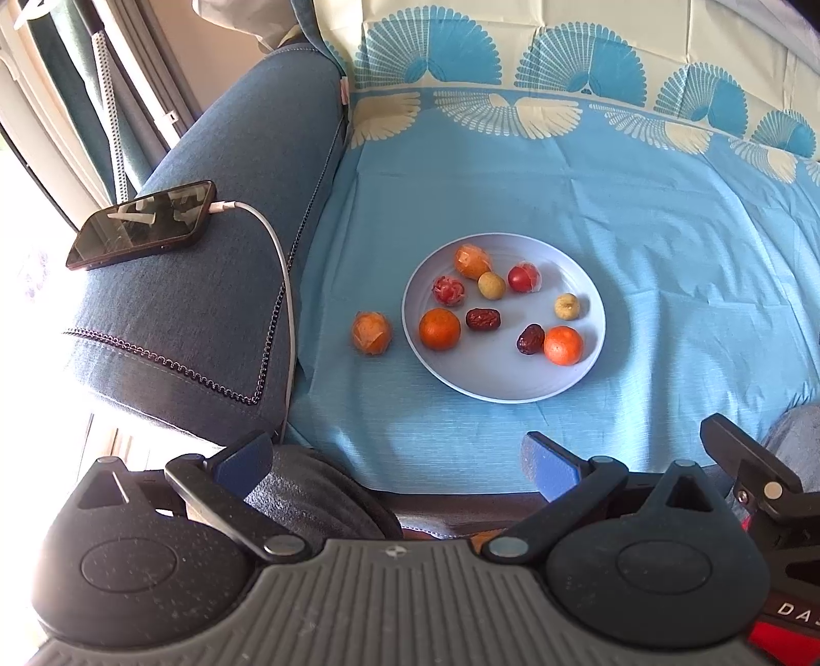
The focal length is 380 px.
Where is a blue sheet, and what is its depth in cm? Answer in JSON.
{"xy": [698, 250], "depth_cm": 37.7}
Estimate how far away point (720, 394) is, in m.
0.284
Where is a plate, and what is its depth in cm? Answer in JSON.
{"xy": [485, 366], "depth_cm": 34.0}
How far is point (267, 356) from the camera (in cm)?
32.2
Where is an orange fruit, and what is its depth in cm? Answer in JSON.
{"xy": [439, 327], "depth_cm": 33.7}
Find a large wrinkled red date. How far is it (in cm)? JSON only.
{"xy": [479, 317], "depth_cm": 35.0}
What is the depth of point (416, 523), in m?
0.312
